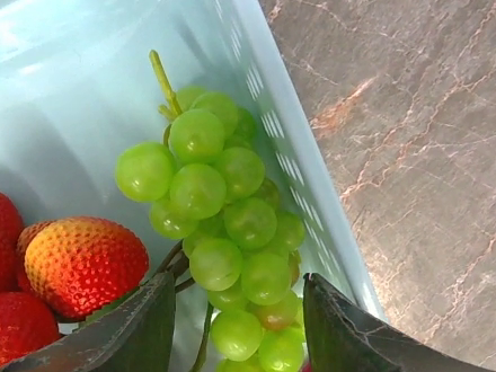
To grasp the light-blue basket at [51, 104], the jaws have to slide left.
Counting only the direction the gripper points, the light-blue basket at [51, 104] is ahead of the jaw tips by 3.3 inches.
